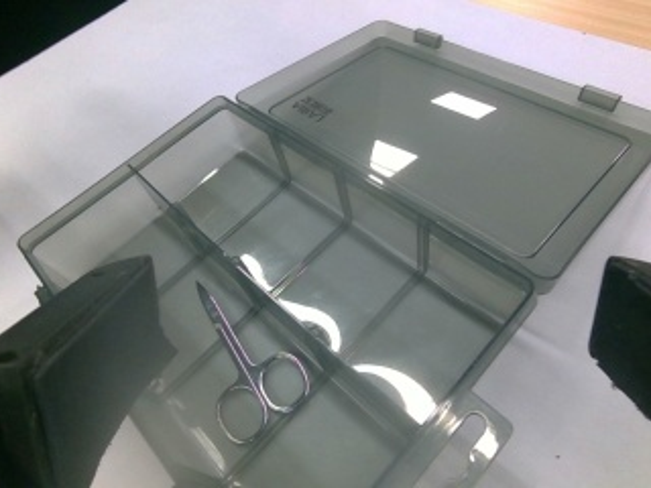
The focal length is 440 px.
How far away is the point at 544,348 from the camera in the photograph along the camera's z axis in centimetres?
18.0

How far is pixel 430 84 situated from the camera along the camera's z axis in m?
0.283

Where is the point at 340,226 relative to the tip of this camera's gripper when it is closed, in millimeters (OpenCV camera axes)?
(-3, -15, 120)

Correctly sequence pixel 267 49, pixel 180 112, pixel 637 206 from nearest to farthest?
pixel 637 206
pixel 180 112
pixel 267 49

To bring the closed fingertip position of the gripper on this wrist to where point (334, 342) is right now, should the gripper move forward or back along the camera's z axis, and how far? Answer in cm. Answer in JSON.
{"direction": "forward", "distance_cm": 8.5}

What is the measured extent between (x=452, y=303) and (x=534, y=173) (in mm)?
88

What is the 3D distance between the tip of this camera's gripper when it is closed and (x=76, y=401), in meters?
0.070

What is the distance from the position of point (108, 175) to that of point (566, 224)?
22.9 cm

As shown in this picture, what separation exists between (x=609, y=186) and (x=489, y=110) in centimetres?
8.0

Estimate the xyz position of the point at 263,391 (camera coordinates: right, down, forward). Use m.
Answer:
(-0.027, 0.063, 0.190)

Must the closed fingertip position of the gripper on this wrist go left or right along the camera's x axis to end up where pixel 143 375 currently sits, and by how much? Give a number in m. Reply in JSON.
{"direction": "left", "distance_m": 0.042}

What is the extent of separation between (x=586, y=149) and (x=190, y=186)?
222 millimetres

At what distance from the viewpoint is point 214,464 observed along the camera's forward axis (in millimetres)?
178

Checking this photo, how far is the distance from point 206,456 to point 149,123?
233mm

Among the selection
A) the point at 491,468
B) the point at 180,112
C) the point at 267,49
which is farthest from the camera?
the point at 267,49

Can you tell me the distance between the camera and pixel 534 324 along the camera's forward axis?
18.6 centimetres

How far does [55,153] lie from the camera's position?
0.317 metres

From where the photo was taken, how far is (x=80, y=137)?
0.323 meters

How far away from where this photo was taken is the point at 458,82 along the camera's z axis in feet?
0.915

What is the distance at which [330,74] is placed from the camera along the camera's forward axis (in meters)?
0.307

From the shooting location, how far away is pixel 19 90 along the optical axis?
378 mm

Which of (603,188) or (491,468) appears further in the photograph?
(603,188)

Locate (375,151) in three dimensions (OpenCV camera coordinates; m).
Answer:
(0.029, -0.054, 0.257)

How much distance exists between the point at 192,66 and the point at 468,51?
8.20 inches

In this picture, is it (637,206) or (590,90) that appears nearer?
(637,206)

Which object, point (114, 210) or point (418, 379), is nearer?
point (418, 379)

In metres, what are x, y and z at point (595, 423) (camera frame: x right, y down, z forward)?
(0.100, 0.067, 0.161)
